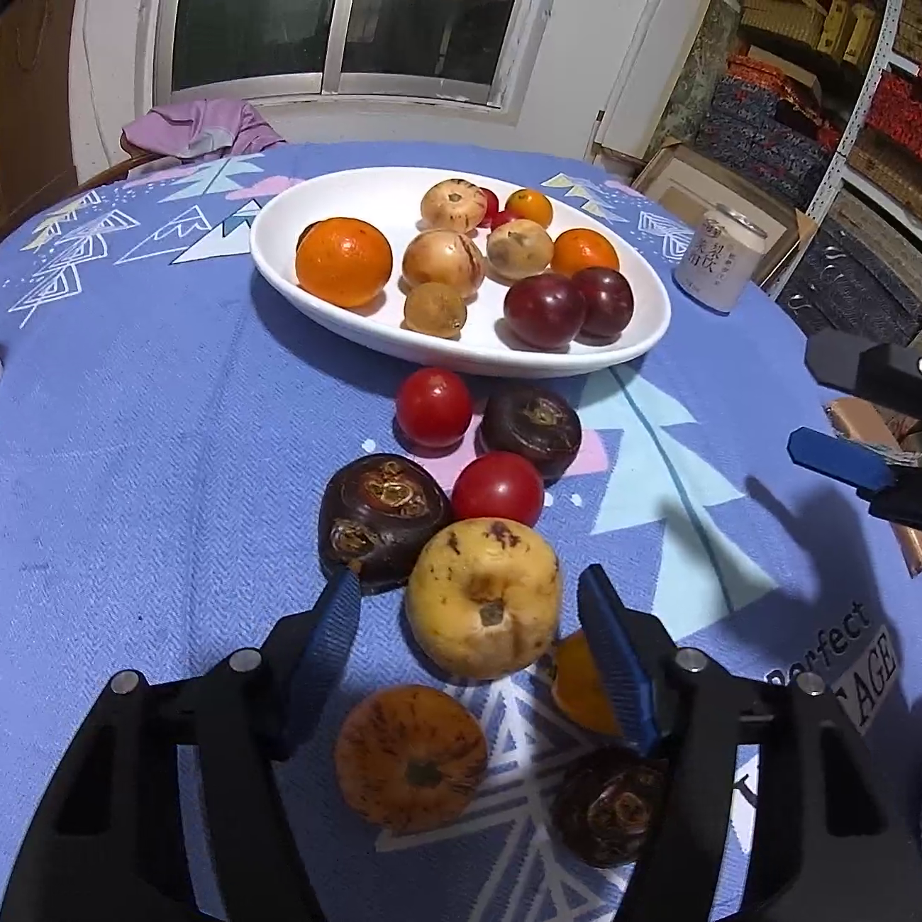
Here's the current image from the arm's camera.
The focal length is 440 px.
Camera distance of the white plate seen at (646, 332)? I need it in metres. 0.214 m.
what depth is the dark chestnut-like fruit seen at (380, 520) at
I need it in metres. 0.127 m.
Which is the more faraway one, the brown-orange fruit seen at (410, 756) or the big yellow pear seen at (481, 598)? The big yellow pear.
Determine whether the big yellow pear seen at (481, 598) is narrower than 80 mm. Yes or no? Yes.
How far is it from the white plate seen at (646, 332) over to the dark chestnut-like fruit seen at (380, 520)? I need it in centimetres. 17.3 cm.
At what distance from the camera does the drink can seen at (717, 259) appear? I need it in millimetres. 296 mm.
